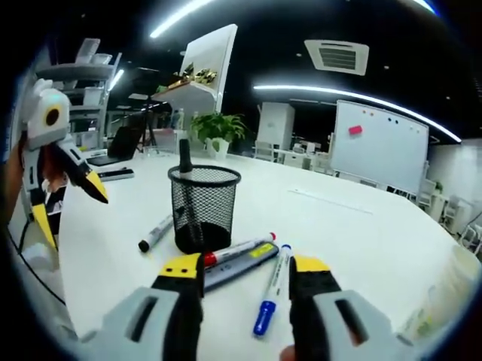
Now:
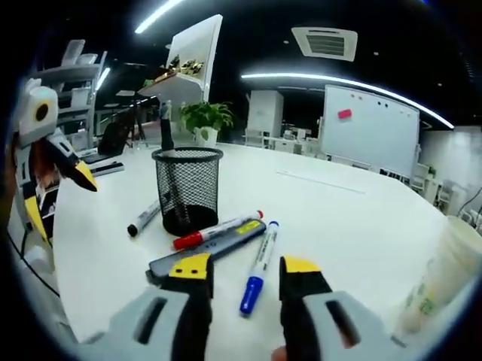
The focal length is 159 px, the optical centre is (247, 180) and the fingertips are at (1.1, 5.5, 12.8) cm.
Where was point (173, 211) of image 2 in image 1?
[188, 231]
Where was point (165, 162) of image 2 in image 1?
[182, 184]
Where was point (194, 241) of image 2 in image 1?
[208, 261]
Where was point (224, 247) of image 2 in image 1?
[237, 270]
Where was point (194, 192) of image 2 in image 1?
[211, 215]
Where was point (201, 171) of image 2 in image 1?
[219, 195]
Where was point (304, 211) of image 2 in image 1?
[315, 233]
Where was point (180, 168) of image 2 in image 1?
[198, 191]
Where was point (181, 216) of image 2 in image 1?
[196, 238]
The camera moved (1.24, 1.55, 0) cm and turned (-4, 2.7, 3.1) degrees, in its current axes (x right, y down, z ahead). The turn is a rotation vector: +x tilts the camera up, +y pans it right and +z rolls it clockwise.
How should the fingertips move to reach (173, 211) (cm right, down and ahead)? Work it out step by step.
Same point in image 1: (188, 231)
Lens distortion: too large to triangulate
Depth ≈ 16.4 cm
Right of the camera ≈ -8.4 cm
Down from the camera ≈ 3.5 cm
From the fingertips = (right, down, depth) - fingertips = (-8.4, 3.5, 16.4) - (1.1, 5.5, 12.8) = (-9.5, -2.0, 3.6) cm
Between the fingers? no
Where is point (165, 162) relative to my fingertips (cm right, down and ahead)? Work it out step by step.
Same point in image 1: (182, 184)
Lens distortion: too large to triangulate
Depth ≈ 14.4 cm
Right of the camera ≈ -8.3 cm
Down from the camera ≈ -1.8 cm
From the fingertips = (right, down, depth) - fingertips = (-8.3, -1.8, 14.4) - (1.1, 5.5, 12.8) = (-9.4, -7.3, 1.6) cm
Between the fingers? no
